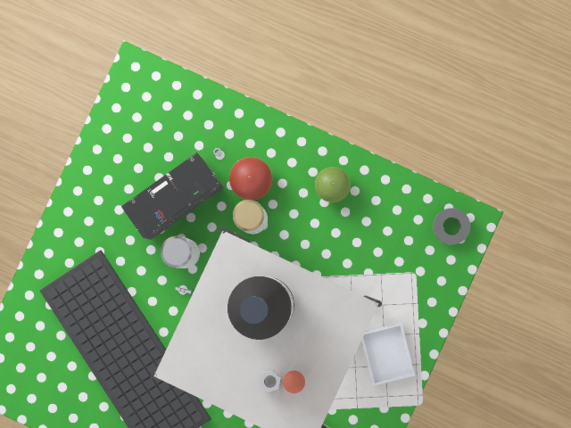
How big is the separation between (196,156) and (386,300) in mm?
421

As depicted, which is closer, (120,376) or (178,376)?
(178,376)

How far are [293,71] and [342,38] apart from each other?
0.460 feet

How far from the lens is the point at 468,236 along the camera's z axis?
7.113 ft

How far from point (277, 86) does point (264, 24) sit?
15.3 cm

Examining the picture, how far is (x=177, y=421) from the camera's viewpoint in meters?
2.150

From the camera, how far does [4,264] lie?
293.7cm

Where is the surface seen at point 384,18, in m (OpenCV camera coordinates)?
(0.239, -0.470, 2.941)

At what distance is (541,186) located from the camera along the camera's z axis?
2.908m

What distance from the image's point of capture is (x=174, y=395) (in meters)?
2.152

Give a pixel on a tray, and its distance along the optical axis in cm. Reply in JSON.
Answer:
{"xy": [387, 354], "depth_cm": 215.8}

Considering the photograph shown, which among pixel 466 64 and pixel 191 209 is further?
pixel 466 64

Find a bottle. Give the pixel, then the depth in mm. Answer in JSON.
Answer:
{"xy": [260, 307], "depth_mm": 1352}

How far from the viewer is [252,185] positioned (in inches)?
83.34

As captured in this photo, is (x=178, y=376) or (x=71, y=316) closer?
(x=178, y=376)

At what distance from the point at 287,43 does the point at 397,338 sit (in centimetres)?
102.5

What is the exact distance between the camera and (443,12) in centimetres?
293.7

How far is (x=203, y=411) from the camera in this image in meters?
2.152

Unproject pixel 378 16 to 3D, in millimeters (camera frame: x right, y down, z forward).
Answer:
(224, -474, 2941)
